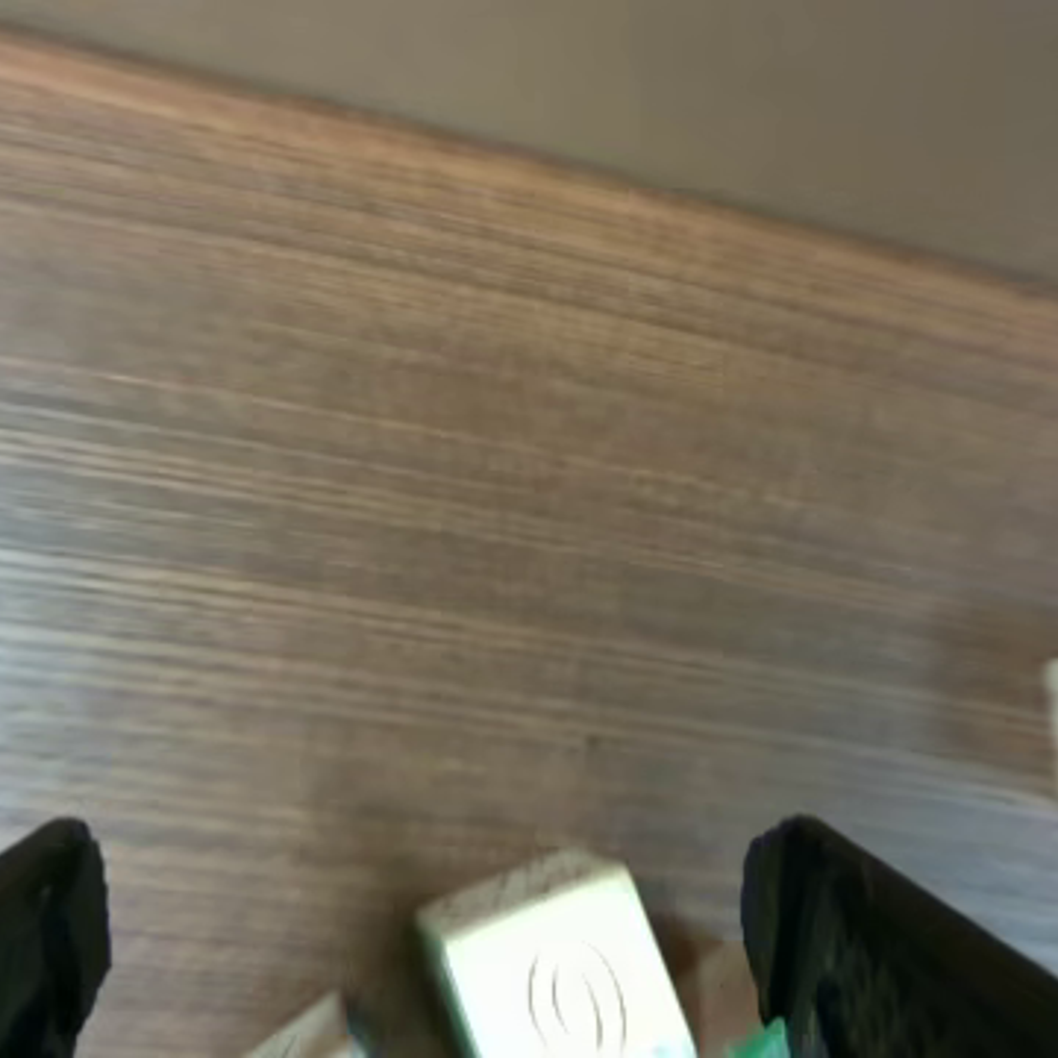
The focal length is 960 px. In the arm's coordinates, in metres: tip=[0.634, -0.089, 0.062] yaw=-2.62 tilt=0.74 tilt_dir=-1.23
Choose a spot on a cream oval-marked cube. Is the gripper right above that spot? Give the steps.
Cream oval-marked cube: pixel (551, 965)
Going straight down, the gripper lands at: (370, 839)
Offset right in the image ≈ 0.022 m
Offset up in the image ≈ -0.015 m
Image right, in the arm's axes = (cos(yaw), sin(yaw)) = (cos(-2.62), sin(-2.62)) = (-0.867, -0.498)
Image up, in the arm's axes = (-sin(yaw), cos(yaw)) = (0.498, -0.867)
Move = offset right × image right + offset up × image up = 0.022 × (-0.867, -0.498) + (-0.015) × (0.498, -0.867) = (-0.027, 0.002) m
New position = tip + move = (0.634, -0.089) + (-0.027, 0.002) = (0.607, -0.087) m
Distance to move = √((-0.027)² + 0.002²) = 0.027 m
Lined up (within 0.02 m)? 0.027 ≥ 0.02, so no
